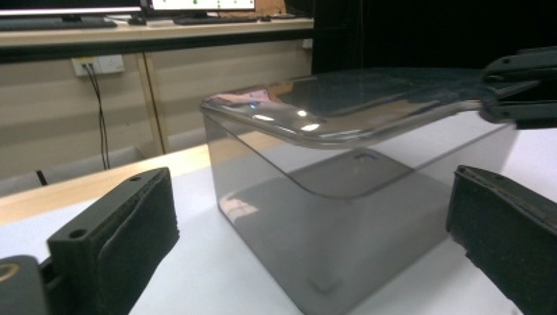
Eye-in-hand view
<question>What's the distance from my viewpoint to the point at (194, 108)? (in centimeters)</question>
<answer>Looks like 151 centimeters.</answer>
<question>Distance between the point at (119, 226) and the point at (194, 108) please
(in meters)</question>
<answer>Close to 1.52 meters.</answer>
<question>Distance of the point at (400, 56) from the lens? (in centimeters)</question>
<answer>Somewhere near 137 centimeters.</answer>
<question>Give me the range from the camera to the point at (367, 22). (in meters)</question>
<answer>I'd say 1.38 meters.</answer>
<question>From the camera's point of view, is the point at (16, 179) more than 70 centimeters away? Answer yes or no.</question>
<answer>yes</answer>
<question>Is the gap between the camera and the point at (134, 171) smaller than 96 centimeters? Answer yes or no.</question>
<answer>yes</answer>
